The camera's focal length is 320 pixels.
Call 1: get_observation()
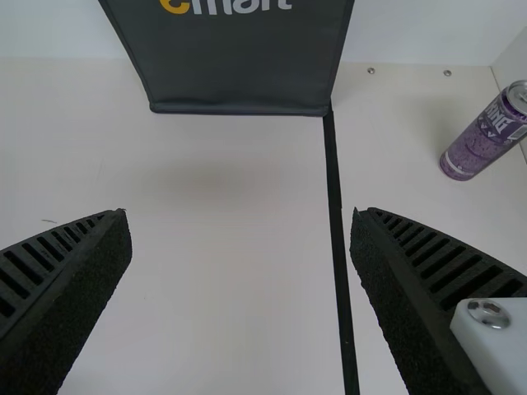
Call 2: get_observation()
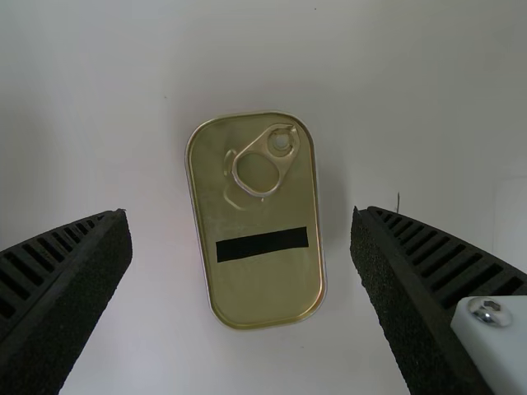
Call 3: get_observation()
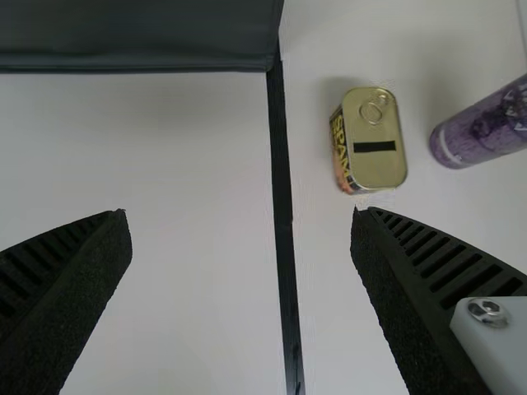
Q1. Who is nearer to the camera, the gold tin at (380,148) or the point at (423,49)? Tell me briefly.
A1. The gold tin at (380,148), by the look of it.

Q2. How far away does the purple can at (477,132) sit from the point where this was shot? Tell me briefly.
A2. It's roughly 294 mm from the lens.

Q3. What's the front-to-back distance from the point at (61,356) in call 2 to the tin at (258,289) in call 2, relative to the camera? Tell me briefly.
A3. Around 81 mm, I think.

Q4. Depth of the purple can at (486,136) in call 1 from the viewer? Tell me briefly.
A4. About 407 mm from the camera.

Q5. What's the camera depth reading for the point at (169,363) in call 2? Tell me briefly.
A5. Depth: 209 mm.

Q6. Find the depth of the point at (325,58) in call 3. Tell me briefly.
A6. The camera is 363 mm from the point at (325,58) in call 3.

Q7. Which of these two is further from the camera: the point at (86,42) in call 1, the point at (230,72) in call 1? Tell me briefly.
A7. The point at (86,42) in call 1 is the farther one.

